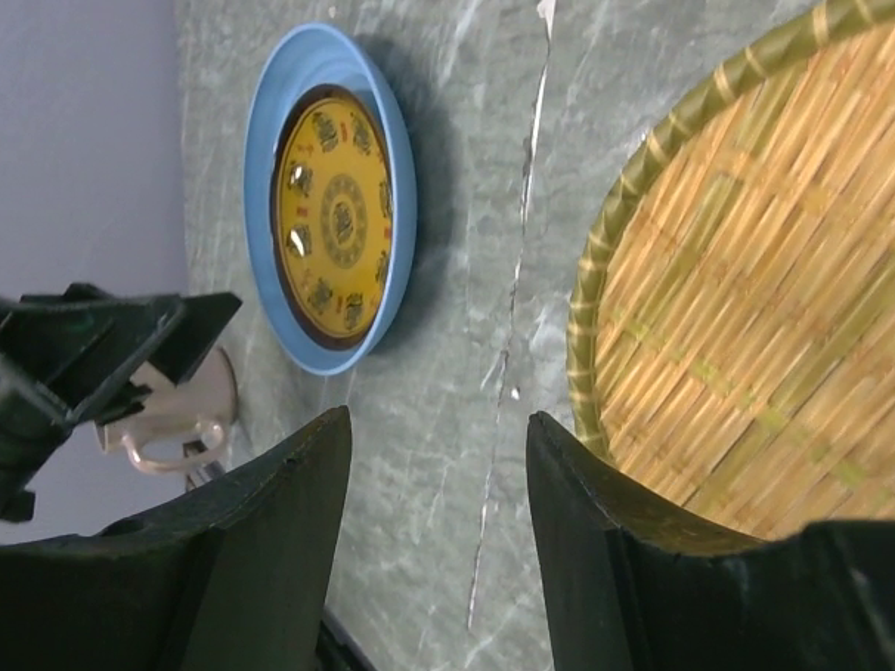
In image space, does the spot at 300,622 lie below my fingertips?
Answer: yes
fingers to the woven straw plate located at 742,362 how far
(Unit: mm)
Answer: 89
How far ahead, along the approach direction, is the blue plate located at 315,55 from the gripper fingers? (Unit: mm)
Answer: 264
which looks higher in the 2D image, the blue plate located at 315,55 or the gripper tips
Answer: the blue plate located at 315,55
